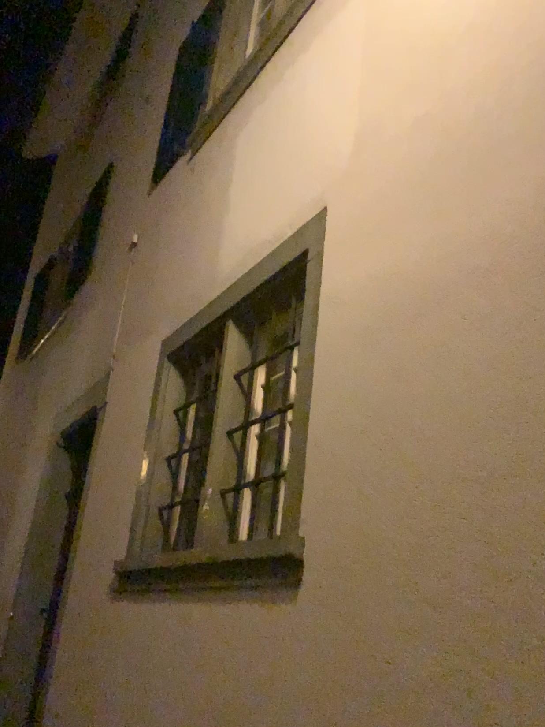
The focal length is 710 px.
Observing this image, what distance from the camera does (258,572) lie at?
8.22 ft

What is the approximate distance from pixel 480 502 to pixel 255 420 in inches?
62.1

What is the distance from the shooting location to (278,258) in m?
3.14

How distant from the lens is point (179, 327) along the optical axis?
400cm

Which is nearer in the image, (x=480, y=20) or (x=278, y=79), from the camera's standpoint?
(x=480, y=20)

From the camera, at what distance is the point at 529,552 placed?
1.52m

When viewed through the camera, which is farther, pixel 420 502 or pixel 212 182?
pixel 212 182

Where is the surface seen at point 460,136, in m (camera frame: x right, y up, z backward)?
(0.57, 0.69, -2.17)

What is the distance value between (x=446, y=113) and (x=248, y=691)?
2014mm

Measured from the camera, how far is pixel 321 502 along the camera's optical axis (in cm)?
232

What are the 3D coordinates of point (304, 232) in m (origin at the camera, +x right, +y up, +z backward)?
(0.14, 0.55, -2.97)

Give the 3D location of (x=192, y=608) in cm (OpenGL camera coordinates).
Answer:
(-33, -103, -293)

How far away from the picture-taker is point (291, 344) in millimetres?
3083

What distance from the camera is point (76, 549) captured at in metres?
4.83

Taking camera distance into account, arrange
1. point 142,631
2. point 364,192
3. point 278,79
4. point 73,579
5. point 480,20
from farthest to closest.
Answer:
point 73,579, point 278,79, point 142,631, point 364,192, point 480,20

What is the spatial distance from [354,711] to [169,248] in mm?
3643

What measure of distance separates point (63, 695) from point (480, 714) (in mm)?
3431

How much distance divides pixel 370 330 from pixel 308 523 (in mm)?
676

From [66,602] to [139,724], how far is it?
6.08 ft

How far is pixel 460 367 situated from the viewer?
189cm

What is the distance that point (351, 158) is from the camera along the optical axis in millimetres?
2760

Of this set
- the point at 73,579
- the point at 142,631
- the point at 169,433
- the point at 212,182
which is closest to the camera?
the point at 142,631

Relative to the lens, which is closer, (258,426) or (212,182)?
(258,426)
